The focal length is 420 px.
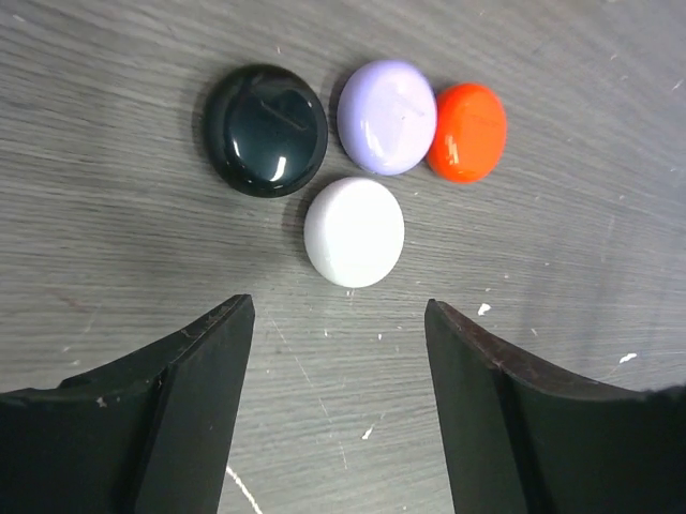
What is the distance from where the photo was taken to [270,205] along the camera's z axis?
178mm

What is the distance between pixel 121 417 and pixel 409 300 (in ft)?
0.60

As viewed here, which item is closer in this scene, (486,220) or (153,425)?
(153,425)

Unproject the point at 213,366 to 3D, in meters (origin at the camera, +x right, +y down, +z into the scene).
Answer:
(-0.033, 0.027, 0.106)

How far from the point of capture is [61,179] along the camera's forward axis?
13.7cm

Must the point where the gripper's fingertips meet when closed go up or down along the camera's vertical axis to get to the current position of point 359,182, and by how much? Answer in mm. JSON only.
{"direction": "up", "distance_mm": 50}

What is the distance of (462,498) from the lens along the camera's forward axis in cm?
10.5

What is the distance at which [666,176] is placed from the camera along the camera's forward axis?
368 mm

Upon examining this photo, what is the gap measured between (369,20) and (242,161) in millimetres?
93

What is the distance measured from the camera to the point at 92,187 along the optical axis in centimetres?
14.2

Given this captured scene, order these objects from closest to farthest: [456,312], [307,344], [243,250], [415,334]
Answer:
[456,312] → [243,250] → [307,344] → [415,334]

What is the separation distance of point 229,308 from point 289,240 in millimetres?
62

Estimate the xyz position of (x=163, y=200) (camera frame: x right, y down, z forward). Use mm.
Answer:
(-67, -22, 155)

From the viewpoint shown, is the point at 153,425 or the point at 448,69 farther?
the point at 448,69

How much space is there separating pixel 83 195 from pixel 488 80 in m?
0.21

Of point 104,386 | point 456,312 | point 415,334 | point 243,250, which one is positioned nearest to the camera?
point 104,386

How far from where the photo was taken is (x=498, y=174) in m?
0.25

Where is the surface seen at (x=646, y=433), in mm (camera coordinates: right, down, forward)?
(34, 20, 47)

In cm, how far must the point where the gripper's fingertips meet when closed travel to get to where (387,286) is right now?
7.6

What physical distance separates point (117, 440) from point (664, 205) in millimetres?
459

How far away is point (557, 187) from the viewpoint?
28.5 centimetres

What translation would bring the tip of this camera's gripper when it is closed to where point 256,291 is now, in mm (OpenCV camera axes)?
(-35, -3, 33)

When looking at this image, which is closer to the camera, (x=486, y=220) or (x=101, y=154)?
(x=101, y=154)

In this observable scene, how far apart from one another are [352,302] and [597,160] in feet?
0.74

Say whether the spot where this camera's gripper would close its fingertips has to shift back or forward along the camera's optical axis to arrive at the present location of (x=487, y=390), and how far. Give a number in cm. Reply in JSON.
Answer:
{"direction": "back", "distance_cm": 6.2}

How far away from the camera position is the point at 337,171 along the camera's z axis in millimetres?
191

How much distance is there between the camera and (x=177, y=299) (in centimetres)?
16.5
